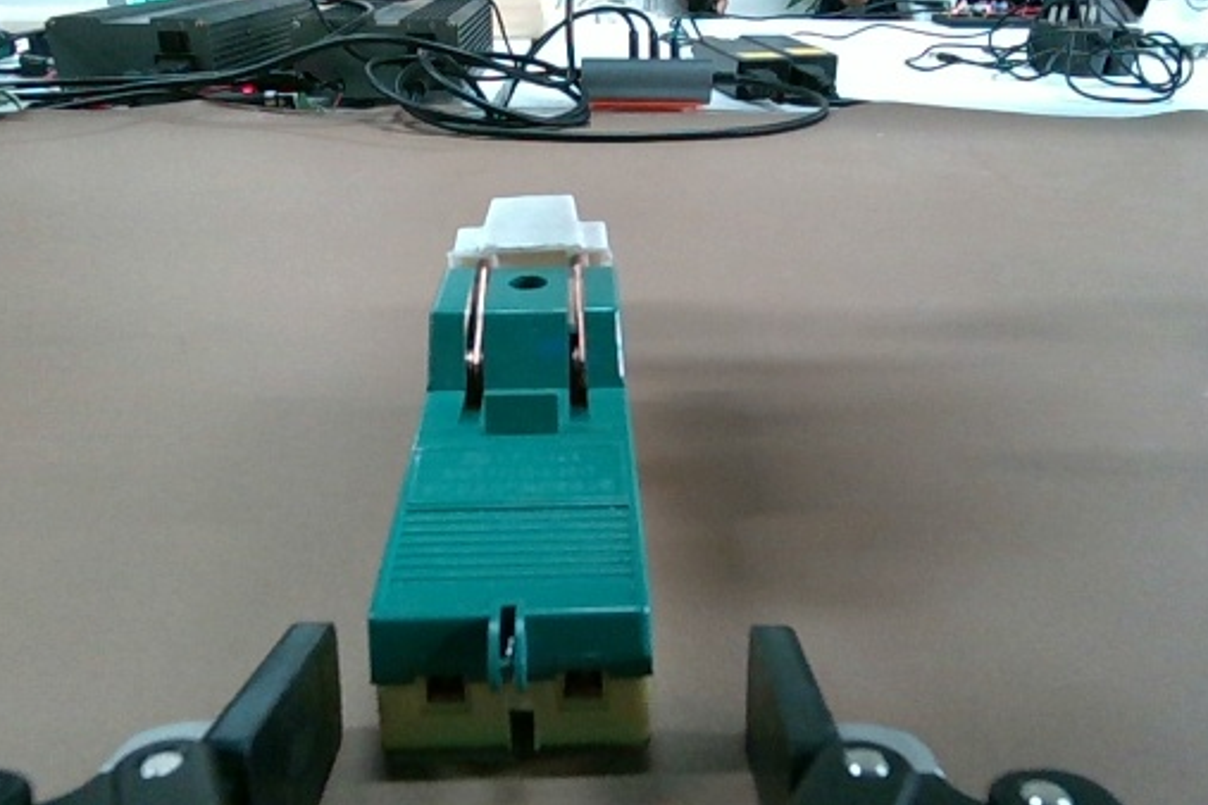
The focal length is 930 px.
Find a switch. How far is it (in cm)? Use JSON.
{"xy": [515, 544], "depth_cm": 15.4}
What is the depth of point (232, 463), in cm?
22.9
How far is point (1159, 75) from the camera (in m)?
0.797
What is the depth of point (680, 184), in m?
0.464
